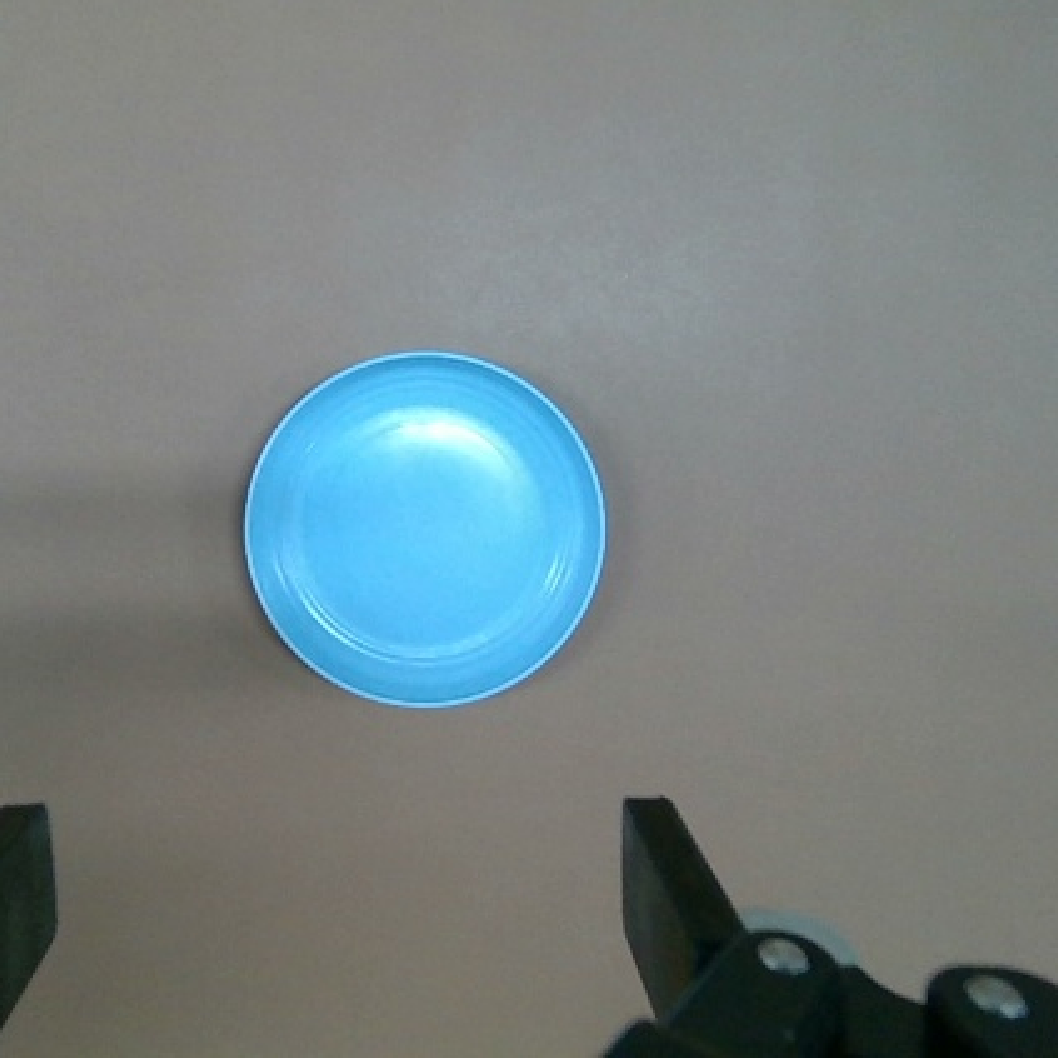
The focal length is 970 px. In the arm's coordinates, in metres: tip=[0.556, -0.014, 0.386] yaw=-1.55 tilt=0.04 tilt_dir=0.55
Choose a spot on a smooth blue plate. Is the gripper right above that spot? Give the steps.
Smooth blue plate: at (428, 531)
Spot straight below the gripper: (392, 512)
Error right in the picture ≈ 0.020 m
Error up in the picture ≈ -0.011 m
Picture right, in the arm's axes = (cos(yaw), sin(yaw)) = (cos(-1.55), sin(-1.55)) = (0.021, -1.000)
Picture up, in the arm's axes = (-sin(yaw), cos(yaw)) = (1.000, 0.021)
Move = error right × picture right + error up × picture up = 0.020 × (0.021, -1.000) + (-0.011) × (1.000, 0.021) = (-0.011, -0.020) m
Target = tip + move = (0.556, -0.014) + (-0.011, -0.020) = (0.545, -0.034) m
Length of the move = √((-0.011)² + (-0.020)²) = 0.023 m
Lined up (within 0.02 m)? 0.023 ≥ 0.02, so no
